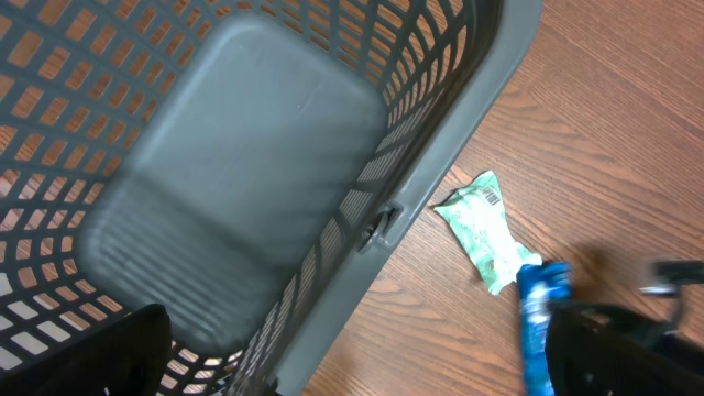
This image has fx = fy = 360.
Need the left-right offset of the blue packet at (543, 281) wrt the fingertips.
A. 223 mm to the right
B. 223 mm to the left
A. 223 mm to the right
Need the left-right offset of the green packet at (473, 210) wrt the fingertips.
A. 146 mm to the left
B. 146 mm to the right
B. 146 mm to the right
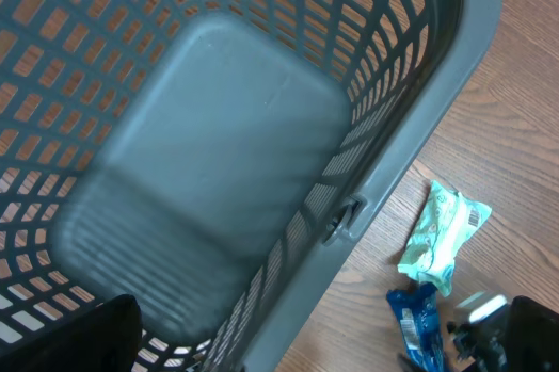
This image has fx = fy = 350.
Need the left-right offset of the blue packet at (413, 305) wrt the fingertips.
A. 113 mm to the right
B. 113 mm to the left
A. 113 mm to the right
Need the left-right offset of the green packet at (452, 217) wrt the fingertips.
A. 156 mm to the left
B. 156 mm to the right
B. 156 mm to the right
